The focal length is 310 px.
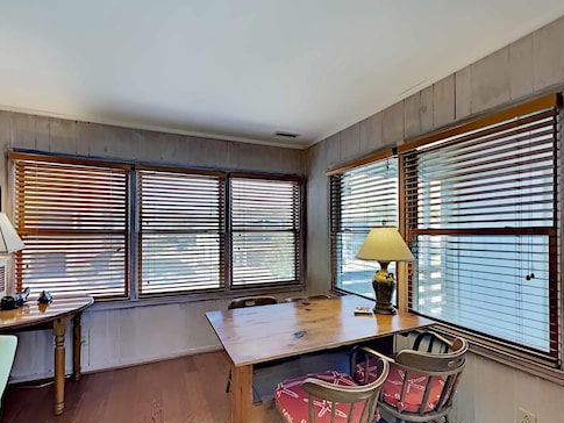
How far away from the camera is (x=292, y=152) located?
4041 millimetres

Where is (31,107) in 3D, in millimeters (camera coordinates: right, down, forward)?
(-2228, -914, 2754)

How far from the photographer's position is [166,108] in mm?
2836

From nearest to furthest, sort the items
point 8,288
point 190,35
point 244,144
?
point 190,35, point 8,288, point 244,144

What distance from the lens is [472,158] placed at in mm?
2119

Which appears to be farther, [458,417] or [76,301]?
[76,301]

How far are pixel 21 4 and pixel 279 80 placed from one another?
1.50m

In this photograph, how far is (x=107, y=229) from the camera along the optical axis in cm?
305

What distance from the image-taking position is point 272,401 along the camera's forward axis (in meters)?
1.75

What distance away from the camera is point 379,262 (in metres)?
2.23

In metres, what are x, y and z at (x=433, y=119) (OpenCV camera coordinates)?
(1.11, -0.67, 2.39)

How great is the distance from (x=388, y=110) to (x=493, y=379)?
2146 millimetres

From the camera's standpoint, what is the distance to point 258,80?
2364mm

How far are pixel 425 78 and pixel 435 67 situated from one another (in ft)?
0.44

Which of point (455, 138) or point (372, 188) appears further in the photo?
point (372, 188)

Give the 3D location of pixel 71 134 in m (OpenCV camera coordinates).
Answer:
(-2.02, -0.73, 2.96)

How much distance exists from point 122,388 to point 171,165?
220 centimetres

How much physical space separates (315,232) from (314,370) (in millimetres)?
1936

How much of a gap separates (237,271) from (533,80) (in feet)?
9.89

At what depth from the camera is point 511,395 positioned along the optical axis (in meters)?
1.79

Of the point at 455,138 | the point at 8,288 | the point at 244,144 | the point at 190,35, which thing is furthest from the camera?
the point at 244,144

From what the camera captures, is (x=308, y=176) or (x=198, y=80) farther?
(x=308, y=176)

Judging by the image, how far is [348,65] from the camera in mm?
2187
